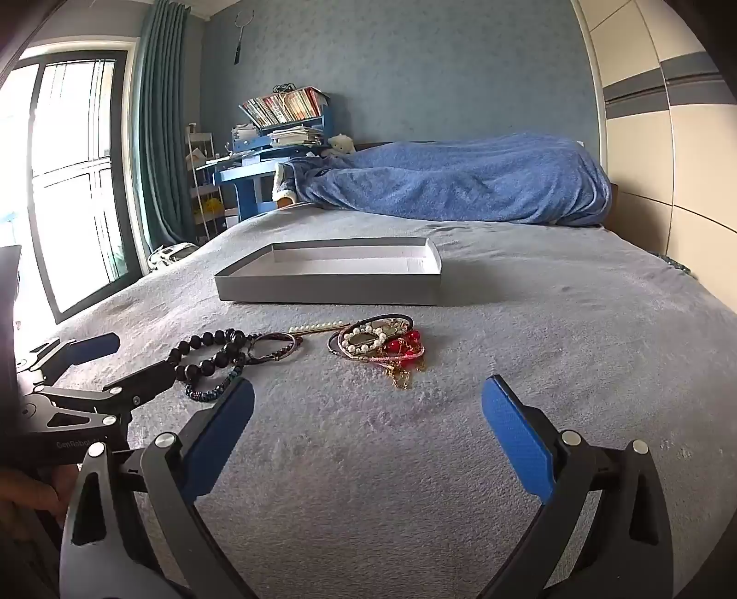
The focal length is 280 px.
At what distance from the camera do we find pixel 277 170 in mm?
1073

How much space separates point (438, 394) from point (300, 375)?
0.106 metres

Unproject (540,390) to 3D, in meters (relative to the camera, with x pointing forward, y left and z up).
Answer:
(0.174, -0.130, -0.066)

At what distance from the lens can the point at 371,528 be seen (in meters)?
0.101

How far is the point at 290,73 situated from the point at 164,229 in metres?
1.475

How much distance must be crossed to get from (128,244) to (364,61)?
7.054 feet

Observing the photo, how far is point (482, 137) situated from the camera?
1.471m

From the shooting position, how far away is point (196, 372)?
0.205 meters

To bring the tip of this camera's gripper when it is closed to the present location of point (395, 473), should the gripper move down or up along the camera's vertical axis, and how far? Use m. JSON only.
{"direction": "down", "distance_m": 0.055}

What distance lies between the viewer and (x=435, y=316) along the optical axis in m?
0.292

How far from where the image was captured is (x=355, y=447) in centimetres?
15.0

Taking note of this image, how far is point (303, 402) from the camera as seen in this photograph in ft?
0.613

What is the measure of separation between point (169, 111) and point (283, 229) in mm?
1811

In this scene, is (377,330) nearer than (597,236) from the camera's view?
Yes

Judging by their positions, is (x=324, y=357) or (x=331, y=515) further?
(x=324, y=357)

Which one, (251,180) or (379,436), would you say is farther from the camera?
(251,180)

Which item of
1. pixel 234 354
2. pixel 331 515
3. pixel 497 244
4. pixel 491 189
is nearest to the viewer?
pixel 331 515

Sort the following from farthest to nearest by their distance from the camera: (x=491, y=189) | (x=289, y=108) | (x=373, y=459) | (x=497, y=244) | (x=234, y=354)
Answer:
(x=289, y=108), (x=491, y=189), (x=497, y=244), (x=234, y=354), (x=373, y=459)

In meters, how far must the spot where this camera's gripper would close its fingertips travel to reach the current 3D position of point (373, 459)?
0.053

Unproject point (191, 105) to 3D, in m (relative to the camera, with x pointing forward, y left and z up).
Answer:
(1.654, 1.493, 1.693)

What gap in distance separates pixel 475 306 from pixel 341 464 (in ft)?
0.772

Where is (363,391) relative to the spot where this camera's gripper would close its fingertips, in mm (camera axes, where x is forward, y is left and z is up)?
(66, 2, -27)

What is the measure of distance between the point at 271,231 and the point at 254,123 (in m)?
1.418

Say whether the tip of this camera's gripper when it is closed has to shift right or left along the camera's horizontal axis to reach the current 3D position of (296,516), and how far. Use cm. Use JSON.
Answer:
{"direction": "left", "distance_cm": 3.5}

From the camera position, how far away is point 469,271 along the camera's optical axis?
0.421 meters

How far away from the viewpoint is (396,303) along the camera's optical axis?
1.046ft

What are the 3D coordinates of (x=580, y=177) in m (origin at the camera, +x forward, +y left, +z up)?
(0.711, -0.758, 0.440)
